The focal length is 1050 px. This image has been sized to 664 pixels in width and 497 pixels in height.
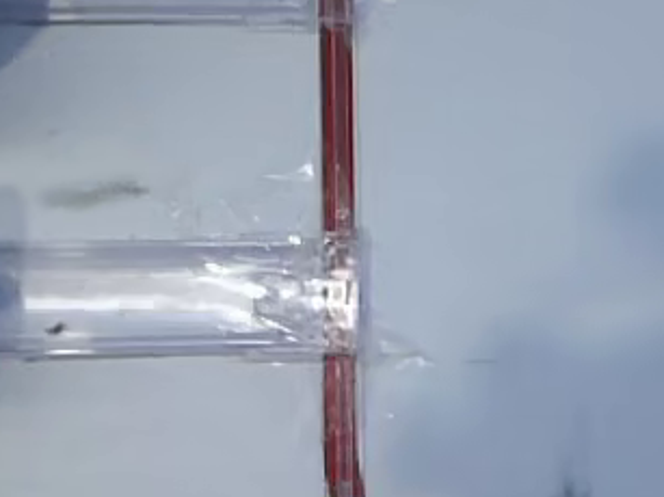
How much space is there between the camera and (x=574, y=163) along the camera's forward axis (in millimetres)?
335

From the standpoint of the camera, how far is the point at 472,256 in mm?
329

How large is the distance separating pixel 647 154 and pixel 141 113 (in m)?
0.16

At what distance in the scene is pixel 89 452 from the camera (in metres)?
0.32

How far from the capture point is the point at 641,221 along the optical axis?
0.33 m

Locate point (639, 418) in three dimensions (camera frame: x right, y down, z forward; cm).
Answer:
(9.4, 5.2, 31.4)

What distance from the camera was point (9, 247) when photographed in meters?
0.33

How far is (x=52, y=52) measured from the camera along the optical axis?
349mm

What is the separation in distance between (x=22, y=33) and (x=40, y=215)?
2.36 inches

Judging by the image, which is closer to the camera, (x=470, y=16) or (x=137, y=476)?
(x=137, y=476)

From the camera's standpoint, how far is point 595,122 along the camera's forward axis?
1.110 ft

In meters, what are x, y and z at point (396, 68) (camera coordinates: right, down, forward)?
(0.021, -0.058, 0.345)

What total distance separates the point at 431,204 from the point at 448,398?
0.203 ft

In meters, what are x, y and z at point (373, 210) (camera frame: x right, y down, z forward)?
(0.013, -0.012, 0.333)

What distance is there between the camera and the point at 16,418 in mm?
320

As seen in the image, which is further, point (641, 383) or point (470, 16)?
point (470, 16)

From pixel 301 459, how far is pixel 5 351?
9.4cm

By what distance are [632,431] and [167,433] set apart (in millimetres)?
140

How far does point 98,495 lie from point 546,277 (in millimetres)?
150

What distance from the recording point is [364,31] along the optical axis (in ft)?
1.14

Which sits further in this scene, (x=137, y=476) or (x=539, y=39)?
(x=539, y=39)
